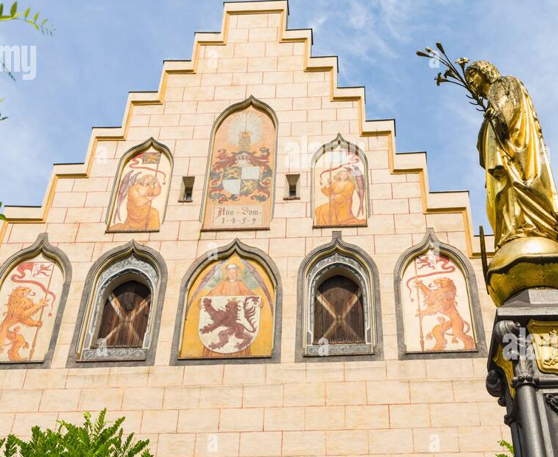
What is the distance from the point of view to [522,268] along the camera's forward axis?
541 cm

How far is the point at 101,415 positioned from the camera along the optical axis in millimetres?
8326

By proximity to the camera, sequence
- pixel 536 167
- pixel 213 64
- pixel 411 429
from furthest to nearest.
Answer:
pixel 213 64 → pixel 411 429 → pixel 536 167

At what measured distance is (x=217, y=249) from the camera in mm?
12849

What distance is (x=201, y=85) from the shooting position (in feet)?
50.5

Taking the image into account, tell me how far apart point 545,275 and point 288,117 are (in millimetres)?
9819

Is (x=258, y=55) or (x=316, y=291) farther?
(x=258, y=55)

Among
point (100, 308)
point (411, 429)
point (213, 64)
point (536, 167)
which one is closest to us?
point (536, 167)

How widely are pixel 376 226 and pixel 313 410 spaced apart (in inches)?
142

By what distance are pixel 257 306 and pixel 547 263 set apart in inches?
288

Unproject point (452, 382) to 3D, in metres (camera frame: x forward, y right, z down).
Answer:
(11.02, 2.66, 2.35)

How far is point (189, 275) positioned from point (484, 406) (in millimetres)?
5289

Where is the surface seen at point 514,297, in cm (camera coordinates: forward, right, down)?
(551, 182, 53)

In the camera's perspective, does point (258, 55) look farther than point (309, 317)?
Yes

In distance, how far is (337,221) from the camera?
514 inches

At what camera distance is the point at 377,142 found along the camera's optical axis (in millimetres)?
14132

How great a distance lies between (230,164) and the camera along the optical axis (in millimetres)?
14088

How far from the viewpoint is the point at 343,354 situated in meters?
11.5

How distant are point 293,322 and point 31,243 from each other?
512 cm

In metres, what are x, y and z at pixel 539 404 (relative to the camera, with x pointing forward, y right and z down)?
(4.90, 1.78, 1.21)

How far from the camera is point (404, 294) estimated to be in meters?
12.1

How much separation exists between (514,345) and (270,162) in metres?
9.33

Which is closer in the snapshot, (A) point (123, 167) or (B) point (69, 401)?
(B) point (69, 401)
